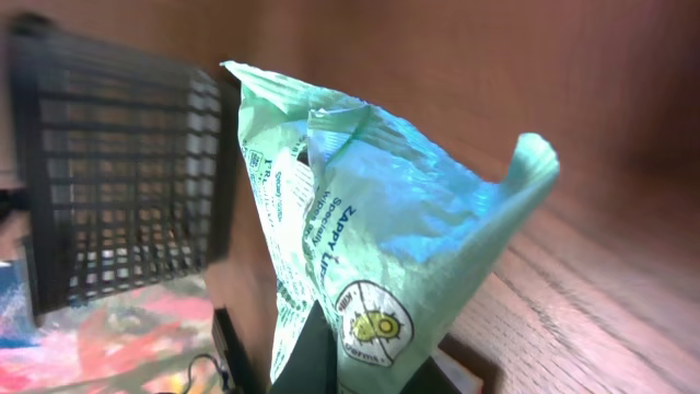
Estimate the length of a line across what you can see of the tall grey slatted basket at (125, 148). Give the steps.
Actual size ≈ 36.5 cm
Edges: (118, 47), (141, 286)
Size in the image = sqrt((141 - 118)^2 + (286 - 47)^2) = 240 px
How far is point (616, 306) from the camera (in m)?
0.15
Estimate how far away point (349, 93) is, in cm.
31.3
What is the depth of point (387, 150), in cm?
7.7
